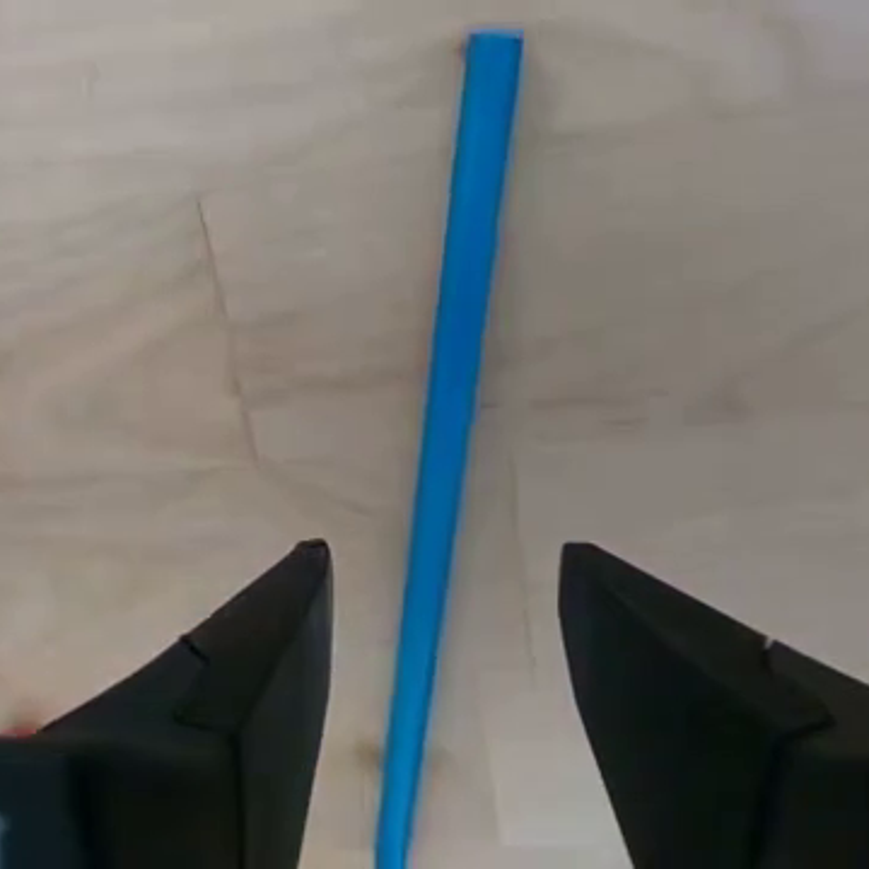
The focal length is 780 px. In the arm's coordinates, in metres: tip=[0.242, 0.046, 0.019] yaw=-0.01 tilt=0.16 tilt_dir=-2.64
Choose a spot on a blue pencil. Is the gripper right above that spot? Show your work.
Blue pencil: pixel (491, 85)
Spot straight below the gripper: (451, 493)
Gap right in the picture ≈ 0.002 m
Gap up in the picture ≈ 0.062 m
Picture right, in the arm's axes = (cos(yaw), sin(yaw)) = (cos(-0.01), sin(-0.01)) = (1.000, -0.010)
Picture up, in the arm's axes = (-sin(yaw), cos(yaw)) = (0.010, 1.000)
Move = gap right · picture right + gap up · picture up = 0.002 · (1.000, -0.010) + 0.062 · (0.010, 1.000) = (0.003, 0.062) m
Target = tip + move = (0.242, 0.046) + (0.003, 0.062) = (0.245, 0.108) m
Distance to move = √(0.003² + 0.062²) = 0.062 m
Lined up (within 0.02 m)? 0.062 ≥ 0.02, so no
